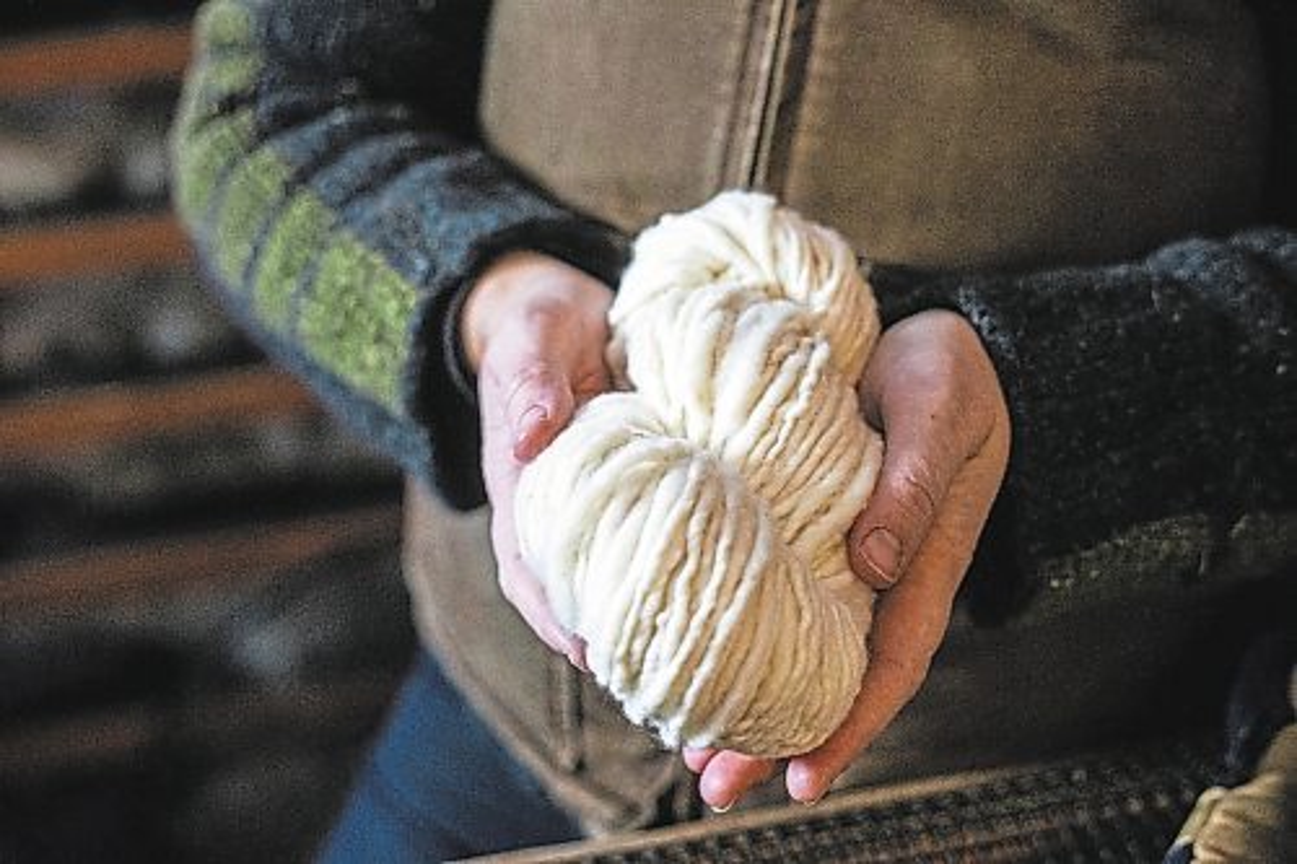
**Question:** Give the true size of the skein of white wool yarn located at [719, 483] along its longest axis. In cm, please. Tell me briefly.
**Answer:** Somewhere around 20 cm.

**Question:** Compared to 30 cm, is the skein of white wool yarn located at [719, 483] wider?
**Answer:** No.

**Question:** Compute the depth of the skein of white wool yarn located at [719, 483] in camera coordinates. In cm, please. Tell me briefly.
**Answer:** Depth: 88 cm.

